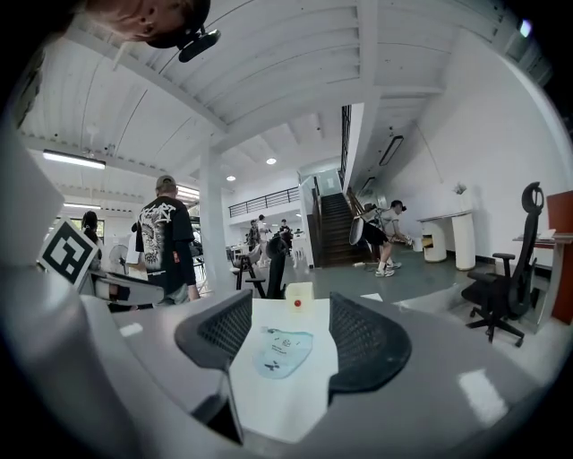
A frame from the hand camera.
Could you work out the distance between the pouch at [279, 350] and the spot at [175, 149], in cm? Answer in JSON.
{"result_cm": 307.6}
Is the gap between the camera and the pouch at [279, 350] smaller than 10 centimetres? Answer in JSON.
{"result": false}
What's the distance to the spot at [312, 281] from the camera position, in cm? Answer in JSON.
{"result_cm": 225.8}
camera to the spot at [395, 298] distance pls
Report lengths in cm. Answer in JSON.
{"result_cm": 112.2}
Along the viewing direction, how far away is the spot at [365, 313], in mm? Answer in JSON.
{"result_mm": 55}
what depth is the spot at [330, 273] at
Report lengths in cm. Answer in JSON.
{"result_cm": 249.9}
